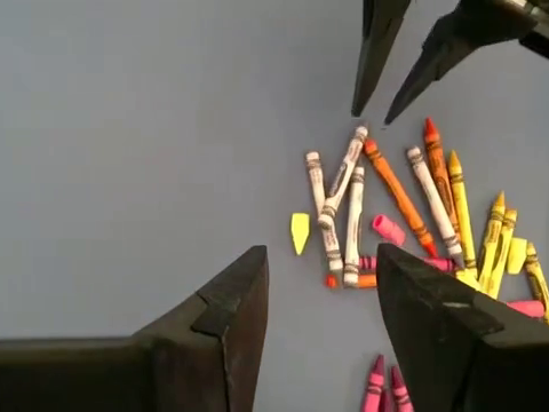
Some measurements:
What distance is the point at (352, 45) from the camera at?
28 cm
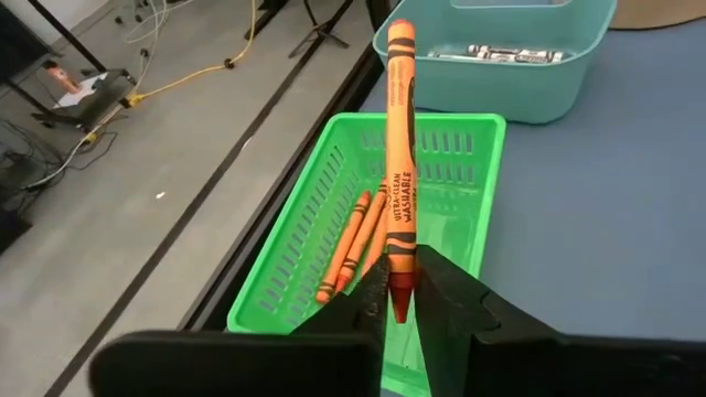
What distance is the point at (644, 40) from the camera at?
27 cm
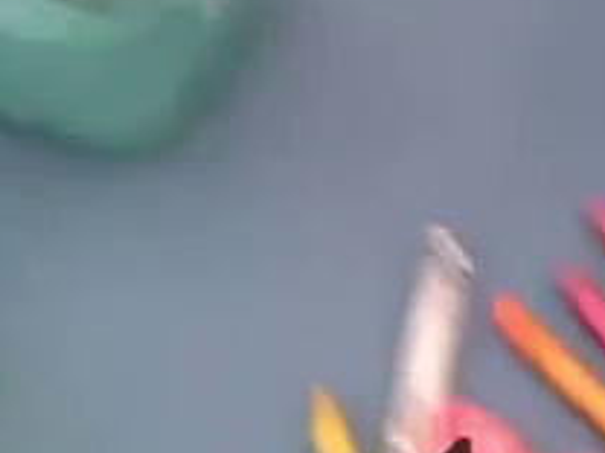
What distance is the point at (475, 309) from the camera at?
25 cm
